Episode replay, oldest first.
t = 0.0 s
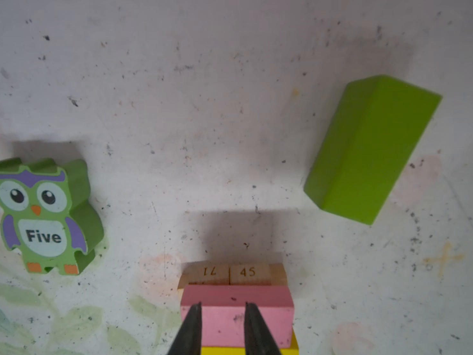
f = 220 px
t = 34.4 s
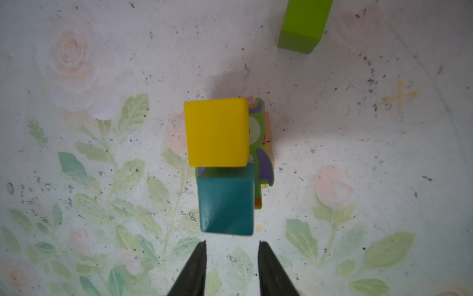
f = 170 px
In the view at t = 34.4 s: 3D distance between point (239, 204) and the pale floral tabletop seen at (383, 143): 153mm
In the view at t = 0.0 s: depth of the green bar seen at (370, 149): 104mm
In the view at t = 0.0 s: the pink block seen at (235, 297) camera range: 116mm
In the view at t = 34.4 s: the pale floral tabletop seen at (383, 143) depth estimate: 150mm
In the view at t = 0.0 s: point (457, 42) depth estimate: 122mm
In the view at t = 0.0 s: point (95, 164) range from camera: 132mm
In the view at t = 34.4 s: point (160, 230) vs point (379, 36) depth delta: 76mm
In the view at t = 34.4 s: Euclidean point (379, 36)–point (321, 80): 51mm
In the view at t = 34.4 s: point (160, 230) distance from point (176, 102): 149mm
